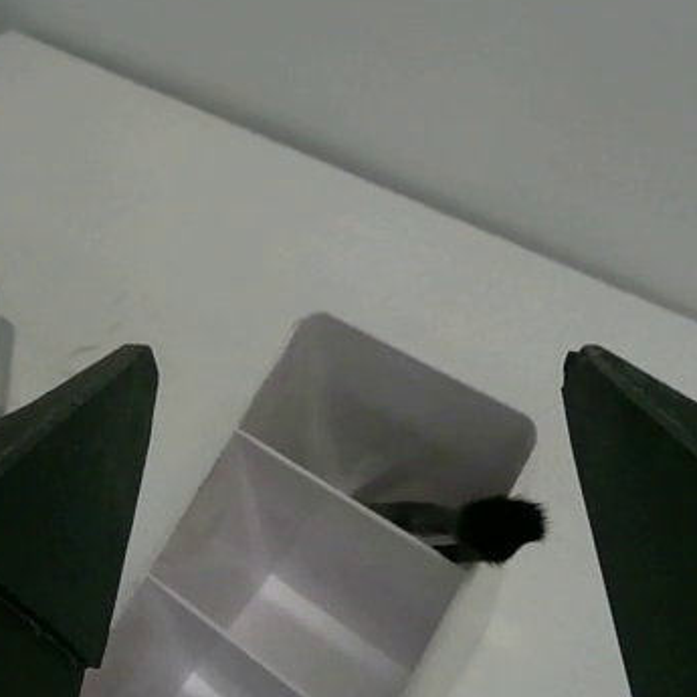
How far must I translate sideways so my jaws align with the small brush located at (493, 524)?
0.035 m to the right or so.
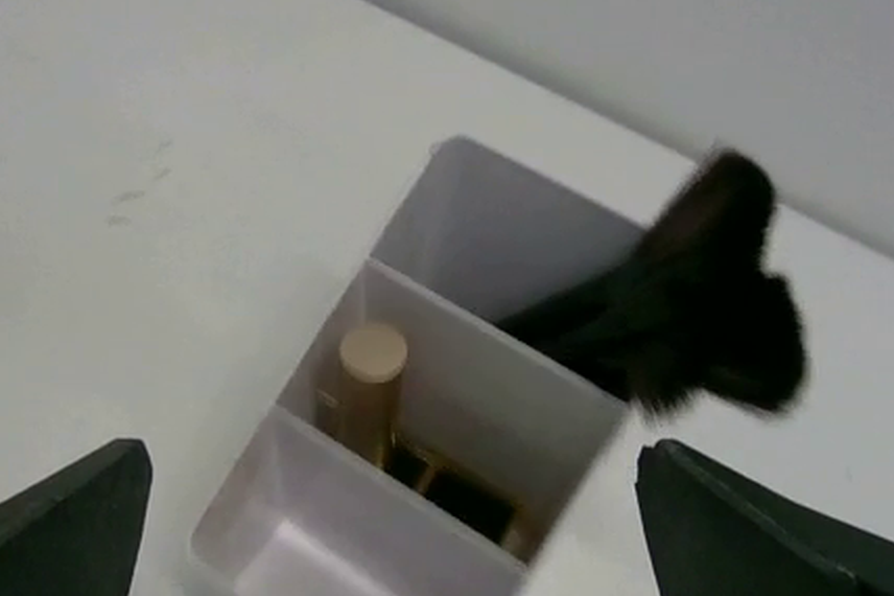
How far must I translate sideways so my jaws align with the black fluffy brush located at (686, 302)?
0.074 m to the right or so.
